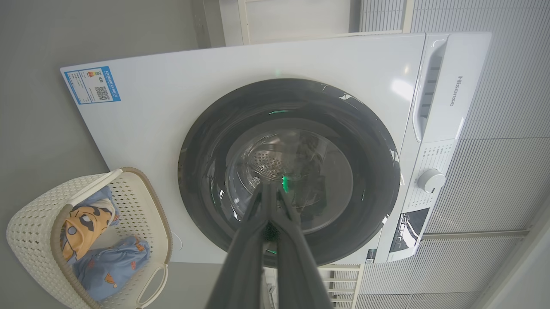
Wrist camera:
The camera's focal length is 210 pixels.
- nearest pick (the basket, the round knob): The round knob
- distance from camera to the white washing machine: 40 centimeters
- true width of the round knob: 5 centimeters
